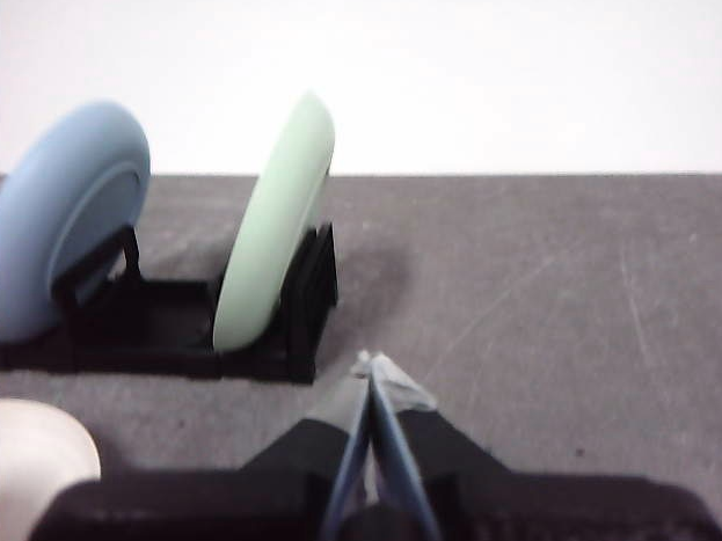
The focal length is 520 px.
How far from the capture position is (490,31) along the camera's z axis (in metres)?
0.68

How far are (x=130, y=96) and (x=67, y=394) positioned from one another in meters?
0.55

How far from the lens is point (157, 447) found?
0.33m

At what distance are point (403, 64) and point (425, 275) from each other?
358 millimetres

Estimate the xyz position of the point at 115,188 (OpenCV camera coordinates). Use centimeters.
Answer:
(-18.4, -6.2, 39.7)

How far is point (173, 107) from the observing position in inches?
31.04

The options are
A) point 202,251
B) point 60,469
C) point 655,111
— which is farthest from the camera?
point 655,111

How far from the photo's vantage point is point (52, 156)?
0.32 meters

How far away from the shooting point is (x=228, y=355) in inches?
14.80

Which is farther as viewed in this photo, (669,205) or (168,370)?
(669,205)

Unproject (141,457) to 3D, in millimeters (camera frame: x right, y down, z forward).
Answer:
(-134, 114, 325)

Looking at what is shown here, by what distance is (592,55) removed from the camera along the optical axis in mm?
680

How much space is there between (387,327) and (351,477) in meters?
0.34

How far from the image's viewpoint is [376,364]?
0.399 feet

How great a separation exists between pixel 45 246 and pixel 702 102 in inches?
30.28

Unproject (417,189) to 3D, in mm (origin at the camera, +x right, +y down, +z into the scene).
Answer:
(78, -112, 716)

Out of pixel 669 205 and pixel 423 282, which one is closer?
pixel 423 282

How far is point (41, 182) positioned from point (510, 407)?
0.32 meters

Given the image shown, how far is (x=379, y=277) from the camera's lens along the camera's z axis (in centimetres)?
50.8

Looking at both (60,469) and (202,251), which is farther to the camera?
(202,251)

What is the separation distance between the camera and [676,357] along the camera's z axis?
0.38 m

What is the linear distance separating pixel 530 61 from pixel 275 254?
544mm

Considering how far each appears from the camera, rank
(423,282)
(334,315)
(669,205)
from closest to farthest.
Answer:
(334,315) < (423,282) < (669,205)
